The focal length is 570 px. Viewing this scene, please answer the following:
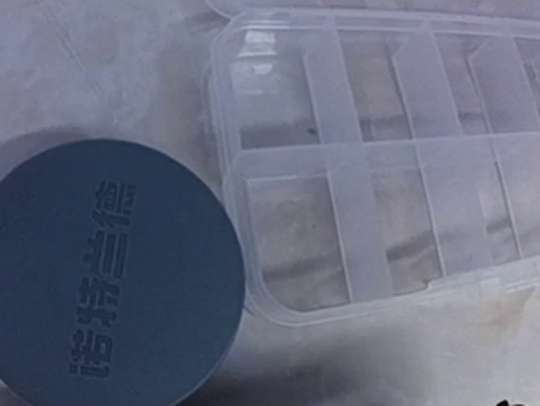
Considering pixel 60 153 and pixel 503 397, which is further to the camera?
pixel 503 397

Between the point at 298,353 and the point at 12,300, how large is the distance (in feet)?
0.195

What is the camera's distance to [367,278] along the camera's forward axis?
0.416 feet

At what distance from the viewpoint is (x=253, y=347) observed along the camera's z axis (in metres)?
0.116

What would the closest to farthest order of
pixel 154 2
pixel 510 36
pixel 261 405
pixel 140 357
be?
pixel 140 357 → pixel 261 405 → pixel 154 2 → pixel 510 36

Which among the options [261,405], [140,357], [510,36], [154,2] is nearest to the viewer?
[140,357]

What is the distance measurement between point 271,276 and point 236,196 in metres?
0.019

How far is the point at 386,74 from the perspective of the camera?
145 mm

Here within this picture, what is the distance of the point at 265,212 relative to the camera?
0.126 meters

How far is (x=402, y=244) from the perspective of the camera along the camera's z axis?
0.131 meters

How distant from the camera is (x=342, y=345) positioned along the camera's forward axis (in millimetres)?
121

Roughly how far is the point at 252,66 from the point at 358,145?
32mm

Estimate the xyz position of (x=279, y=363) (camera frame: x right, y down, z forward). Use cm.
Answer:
(0.2, 3.4, 11.6)

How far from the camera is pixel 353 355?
0.121 metres

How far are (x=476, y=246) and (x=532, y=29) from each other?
81mm

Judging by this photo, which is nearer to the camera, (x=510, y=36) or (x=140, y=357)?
(x=140, y=357)

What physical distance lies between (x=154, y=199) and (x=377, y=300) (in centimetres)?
5.6

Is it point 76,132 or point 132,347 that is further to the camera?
point 76,132

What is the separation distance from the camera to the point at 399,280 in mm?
128

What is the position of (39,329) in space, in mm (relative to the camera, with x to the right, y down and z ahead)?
(-39, 22, 90)

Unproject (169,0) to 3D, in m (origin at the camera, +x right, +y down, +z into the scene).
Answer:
(-0.026, -0.051, 0.136)

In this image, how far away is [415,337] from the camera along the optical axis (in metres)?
0.125

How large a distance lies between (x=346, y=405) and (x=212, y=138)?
0.217ft
